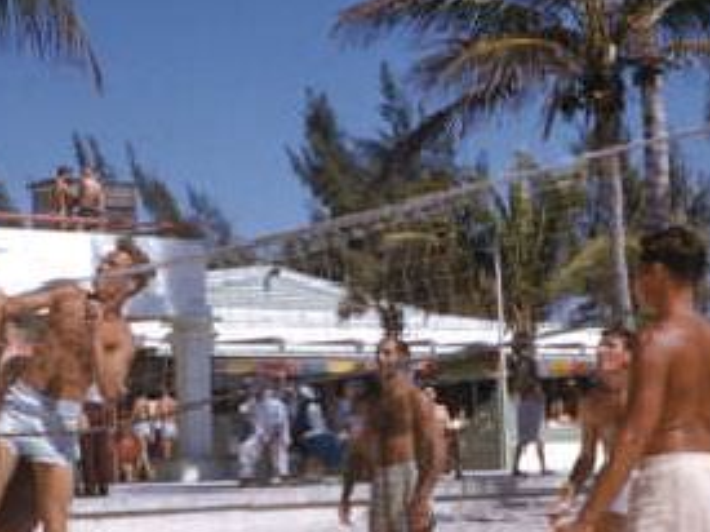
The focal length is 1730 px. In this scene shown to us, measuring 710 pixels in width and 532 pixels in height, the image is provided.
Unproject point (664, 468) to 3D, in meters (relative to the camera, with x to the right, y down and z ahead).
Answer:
(0.81, 0.53, 4.57)

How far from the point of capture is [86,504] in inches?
660

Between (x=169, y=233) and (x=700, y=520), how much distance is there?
57.1 feet

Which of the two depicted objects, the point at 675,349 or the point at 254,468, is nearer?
the point at 675,349

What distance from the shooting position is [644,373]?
4.53 metres

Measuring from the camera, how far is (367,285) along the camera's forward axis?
17419 millimetres

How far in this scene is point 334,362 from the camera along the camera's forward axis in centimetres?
2349

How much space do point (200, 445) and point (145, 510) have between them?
18.1ft

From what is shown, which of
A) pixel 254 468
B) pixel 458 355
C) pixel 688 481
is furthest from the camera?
pixel 254 468

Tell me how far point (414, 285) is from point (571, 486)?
7.52m

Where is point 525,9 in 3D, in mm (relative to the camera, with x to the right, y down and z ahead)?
(1758, -2656, 17923)

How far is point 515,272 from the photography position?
1003 inches

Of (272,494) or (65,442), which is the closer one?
(65,442)

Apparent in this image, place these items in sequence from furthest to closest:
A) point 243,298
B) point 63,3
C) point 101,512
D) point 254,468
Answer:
point 243,298, point 254,468, point 101,512, point 63,3

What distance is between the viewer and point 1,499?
22.1 ft

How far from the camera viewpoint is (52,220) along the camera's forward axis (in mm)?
20661

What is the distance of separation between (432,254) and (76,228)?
5.95 metres

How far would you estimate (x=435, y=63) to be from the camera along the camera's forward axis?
1776cm

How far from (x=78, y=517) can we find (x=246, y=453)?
165 inches

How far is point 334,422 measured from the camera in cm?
2158

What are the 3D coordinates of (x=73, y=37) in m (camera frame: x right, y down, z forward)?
(-2.22, -1.80, 13.51)

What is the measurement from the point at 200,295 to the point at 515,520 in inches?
261

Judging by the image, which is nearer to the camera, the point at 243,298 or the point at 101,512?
the point at 101,512
